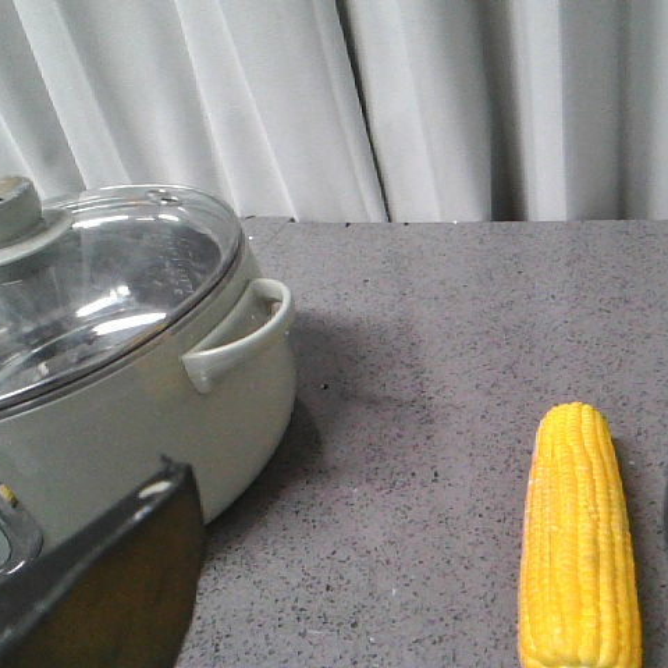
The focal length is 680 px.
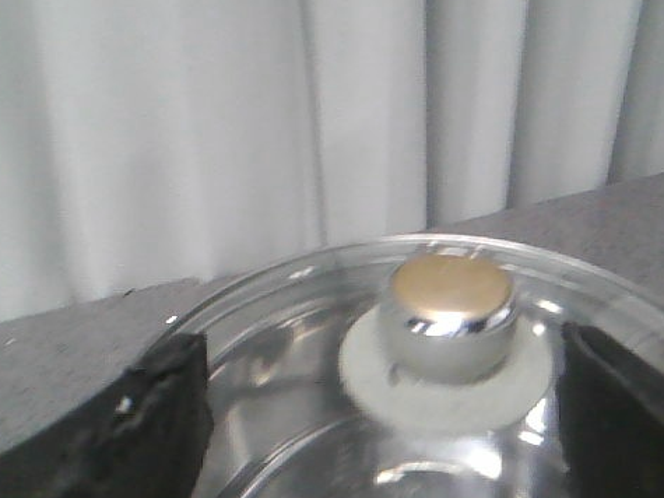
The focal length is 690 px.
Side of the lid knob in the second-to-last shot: left.
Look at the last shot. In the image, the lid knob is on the right.
